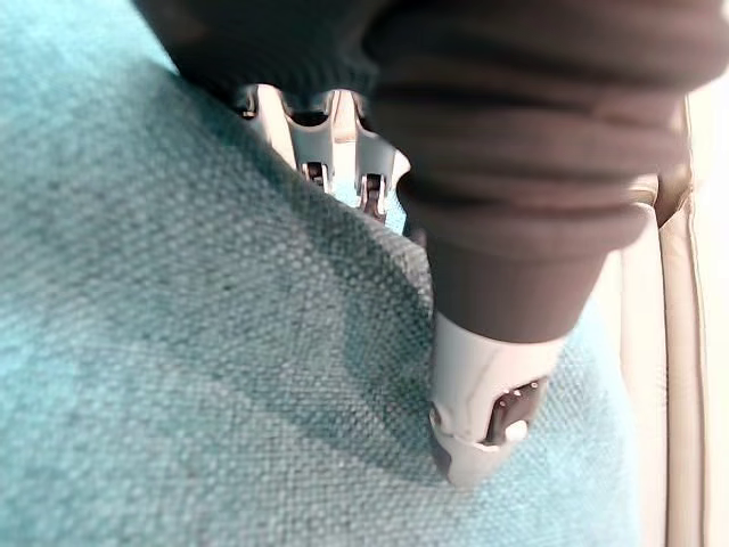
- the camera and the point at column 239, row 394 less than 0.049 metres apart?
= No
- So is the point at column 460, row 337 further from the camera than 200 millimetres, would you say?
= No
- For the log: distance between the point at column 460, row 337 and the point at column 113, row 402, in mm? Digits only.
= 73
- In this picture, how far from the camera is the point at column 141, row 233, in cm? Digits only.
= 7.7
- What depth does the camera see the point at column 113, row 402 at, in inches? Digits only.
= 2.8
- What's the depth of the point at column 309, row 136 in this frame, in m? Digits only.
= 0.130
